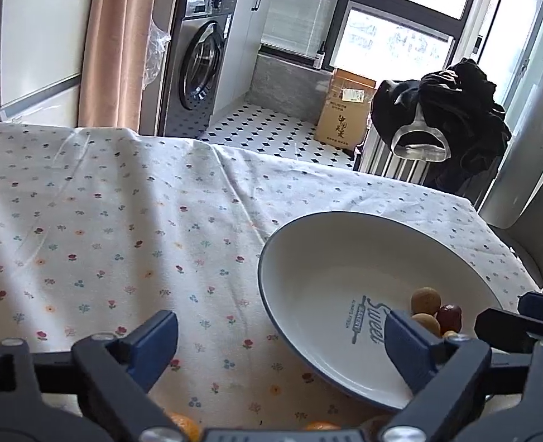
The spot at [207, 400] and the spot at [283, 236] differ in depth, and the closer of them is the spot at [207, 400].
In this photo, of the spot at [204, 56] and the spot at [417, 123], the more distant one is the spot at [204, 56].
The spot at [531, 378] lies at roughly 7 cm from the camera.
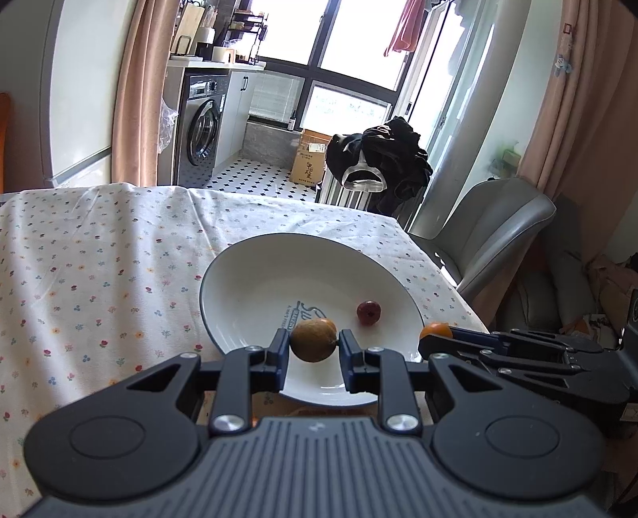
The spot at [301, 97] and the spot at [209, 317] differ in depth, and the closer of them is the spot at [209, 317].
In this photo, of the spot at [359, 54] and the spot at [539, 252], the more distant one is the spot at [359, 54].
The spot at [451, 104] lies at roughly 128 cm from the camera.
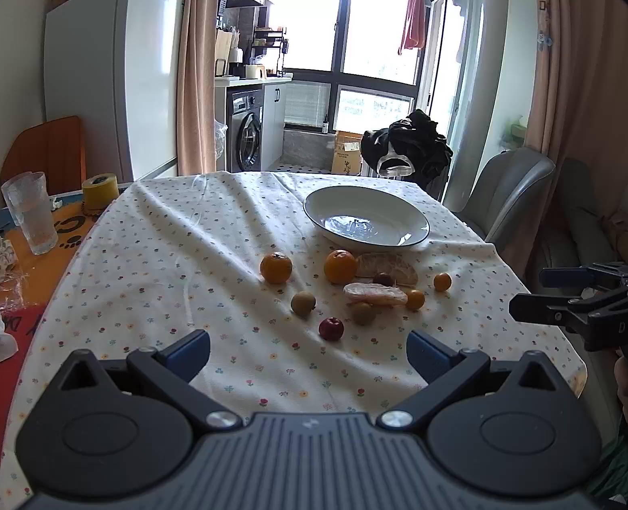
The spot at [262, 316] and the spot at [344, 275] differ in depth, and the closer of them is the spot at [262, 316].
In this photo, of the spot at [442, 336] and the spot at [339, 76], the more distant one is the spot at [339, 76].
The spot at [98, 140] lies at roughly 87 cm from the camera.
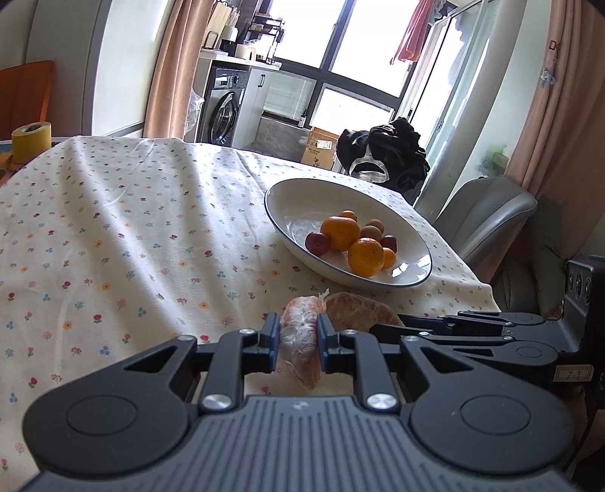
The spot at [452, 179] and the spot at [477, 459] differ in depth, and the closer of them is the spot at [477, 459].
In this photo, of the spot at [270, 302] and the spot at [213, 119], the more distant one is the spot at [213, 119].
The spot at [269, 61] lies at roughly 229 cm from the camera.
